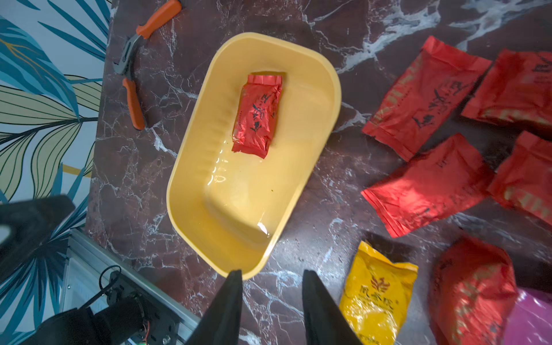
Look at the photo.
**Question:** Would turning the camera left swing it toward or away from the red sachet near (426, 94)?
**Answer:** away from

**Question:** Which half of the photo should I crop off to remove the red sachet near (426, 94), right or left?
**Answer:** right

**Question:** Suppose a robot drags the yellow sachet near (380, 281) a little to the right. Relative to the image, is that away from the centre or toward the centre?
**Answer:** away from the centre

